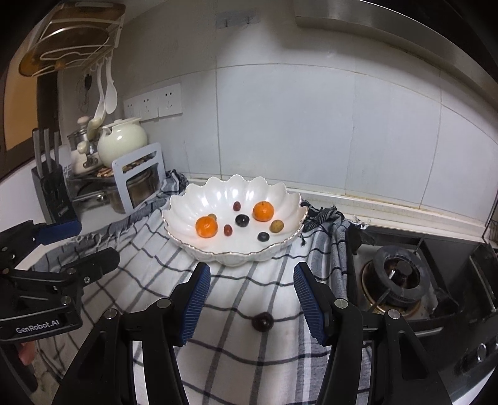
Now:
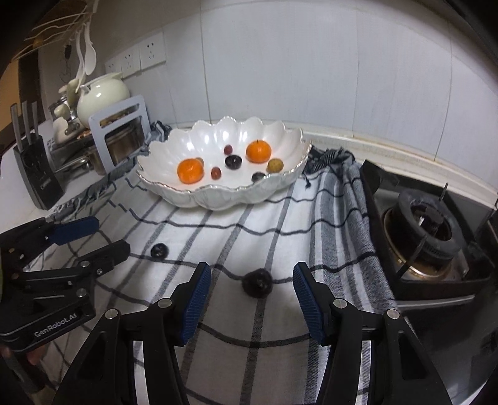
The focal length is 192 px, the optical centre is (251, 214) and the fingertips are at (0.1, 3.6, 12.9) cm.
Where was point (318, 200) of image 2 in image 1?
[310, 258]
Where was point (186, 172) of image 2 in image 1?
[203, 229]
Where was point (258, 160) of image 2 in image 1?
[262, 219]
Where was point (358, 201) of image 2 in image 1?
[340, 261]
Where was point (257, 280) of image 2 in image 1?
[262, 320]
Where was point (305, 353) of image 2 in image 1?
[296, 369]
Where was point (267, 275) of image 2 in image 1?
[269, 316]
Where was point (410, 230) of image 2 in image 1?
[380, 282]
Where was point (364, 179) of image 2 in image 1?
[347, 241]
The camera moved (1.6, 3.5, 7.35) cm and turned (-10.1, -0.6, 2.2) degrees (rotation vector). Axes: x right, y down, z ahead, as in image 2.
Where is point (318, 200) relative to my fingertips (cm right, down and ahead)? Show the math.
Match in image 1: (310, 258)
Lens distortion: too large to triangulate
Depth ≈ 24.6 cm
Right of the camera ≈ 9.0 cm
Down from the camera ≈ -1.9 cm
Offset = (right, down, depth) - fingertips = (9.0, -1.9, 24.6) - (0.1, 3.6, 12.9) = (8.9, -5.5, 11.7) cm
If I closed now, would that point be between the fingertips? no
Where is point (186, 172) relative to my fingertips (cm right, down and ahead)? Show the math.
Match in image 1: (203, 229)
Lens distortion: too large to triangulate
Depth ≈ 29.0 cm
Right of the camera ≈ -10.5 cm
Down from the camera ≈ -6.7 cm
Offset = (right, down, depth) - fingertips = (-10.5, -6.7, 29.0) - (0.1, 3.6, 12.9) = (-10.6, -10.3, 16.1) cm
If I closed now, would that point be between the fingertips? no
